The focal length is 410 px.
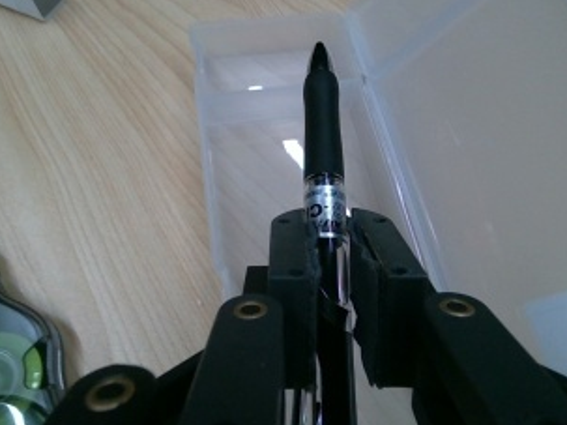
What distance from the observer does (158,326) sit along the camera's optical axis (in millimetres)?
147

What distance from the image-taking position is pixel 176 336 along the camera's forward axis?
0.477ft

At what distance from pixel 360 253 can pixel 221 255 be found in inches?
3.32

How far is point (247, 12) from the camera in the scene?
0.710 ft

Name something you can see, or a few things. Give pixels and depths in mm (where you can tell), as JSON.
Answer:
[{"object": "table", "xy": [87, 130], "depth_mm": 181}, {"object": "black pen", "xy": [322, 141], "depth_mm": 105}, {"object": "clear plastic case", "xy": [498, 158]}]

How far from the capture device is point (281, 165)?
17.6cm

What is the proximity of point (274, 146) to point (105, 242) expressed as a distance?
7.9 centimetres

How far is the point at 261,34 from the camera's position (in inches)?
8.22

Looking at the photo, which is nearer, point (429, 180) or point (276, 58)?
point (429, 180)

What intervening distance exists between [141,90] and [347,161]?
10.1cm

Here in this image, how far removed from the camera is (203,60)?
0.656 ft

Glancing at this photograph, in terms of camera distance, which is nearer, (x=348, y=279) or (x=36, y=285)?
(x=348, y=279)

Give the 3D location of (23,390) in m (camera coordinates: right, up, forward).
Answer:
(-0.080, -0.054, 0.125)

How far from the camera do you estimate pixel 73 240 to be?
0.523 feet

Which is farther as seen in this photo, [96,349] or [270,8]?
[270,8]

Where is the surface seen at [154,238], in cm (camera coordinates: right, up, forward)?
(-5.0, -1.0, 16.1)

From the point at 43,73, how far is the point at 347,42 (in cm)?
14.6

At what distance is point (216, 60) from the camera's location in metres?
0.200
